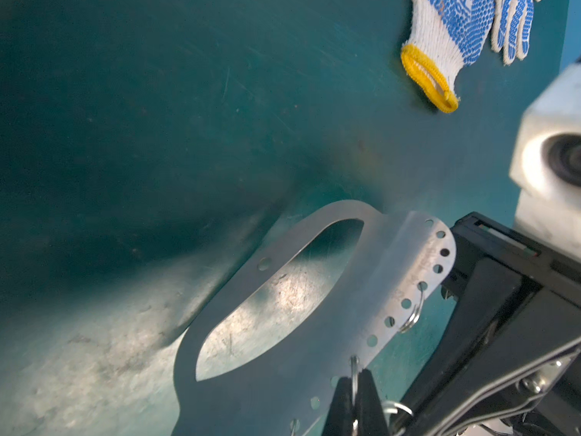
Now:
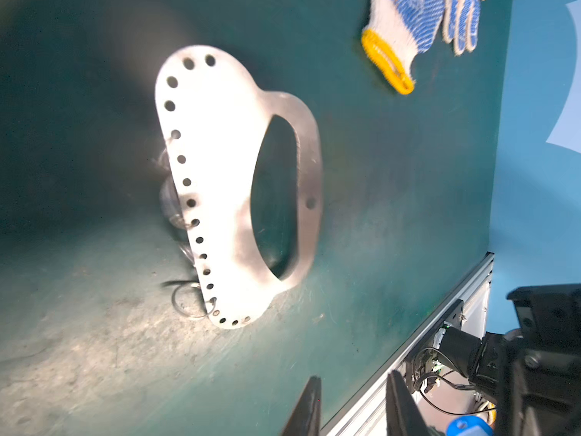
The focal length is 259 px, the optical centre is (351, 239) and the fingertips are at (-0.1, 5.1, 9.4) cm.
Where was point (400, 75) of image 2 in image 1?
[443, 93]
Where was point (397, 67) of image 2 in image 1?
[440, 84]
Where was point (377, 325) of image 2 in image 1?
[409, 367]
